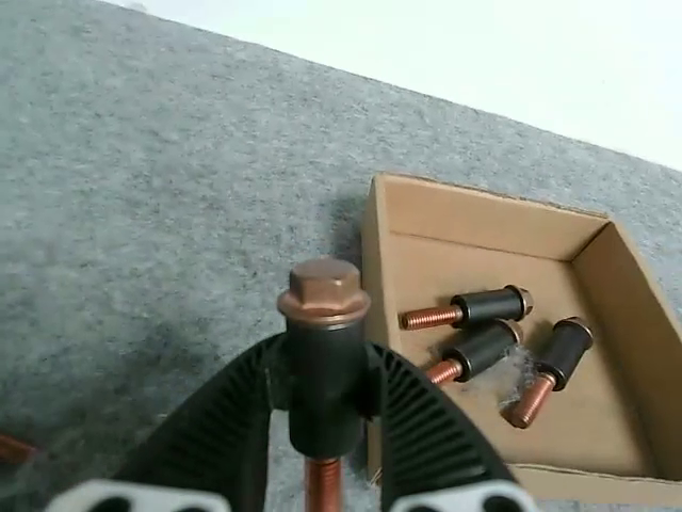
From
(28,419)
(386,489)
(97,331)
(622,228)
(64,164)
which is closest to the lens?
(386,489)

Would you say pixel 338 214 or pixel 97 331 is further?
pixel 338 214

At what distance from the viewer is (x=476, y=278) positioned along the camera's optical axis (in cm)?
28.2

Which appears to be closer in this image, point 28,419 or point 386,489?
point 386,489

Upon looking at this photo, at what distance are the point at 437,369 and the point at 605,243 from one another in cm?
15.0

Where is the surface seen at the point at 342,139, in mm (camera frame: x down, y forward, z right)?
(-85, 349, -8)

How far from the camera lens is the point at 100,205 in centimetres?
24.9

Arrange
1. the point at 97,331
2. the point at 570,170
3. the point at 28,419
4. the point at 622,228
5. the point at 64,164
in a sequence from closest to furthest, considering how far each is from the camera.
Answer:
the point at 28,419 → the point at 97,331 → the point at 64,164 → the point at 622,228 → the point at 570,170

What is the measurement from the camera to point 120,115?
302 mm

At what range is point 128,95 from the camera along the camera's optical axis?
318 millimetres

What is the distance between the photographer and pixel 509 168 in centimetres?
38.3

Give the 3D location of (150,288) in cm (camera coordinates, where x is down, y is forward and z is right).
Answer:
(1.5, 22.3, -9.4)

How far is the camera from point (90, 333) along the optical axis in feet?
0.66

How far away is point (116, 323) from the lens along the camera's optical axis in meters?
0.21

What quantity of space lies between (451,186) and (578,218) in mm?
83

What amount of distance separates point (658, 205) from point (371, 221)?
291mm

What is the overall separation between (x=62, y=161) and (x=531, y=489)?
279mm

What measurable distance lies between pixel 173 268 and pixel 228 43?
0.25m

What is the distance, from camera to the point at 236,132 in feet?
1.05

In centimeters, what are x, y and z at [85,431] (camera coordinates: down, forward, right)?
(6.4, 17.6, -9.8)

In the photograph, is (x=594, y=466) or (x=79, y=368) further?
(x=594, y=466)

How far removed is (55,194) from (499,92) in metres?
0.35

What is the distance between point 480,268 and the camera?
11.39 inches
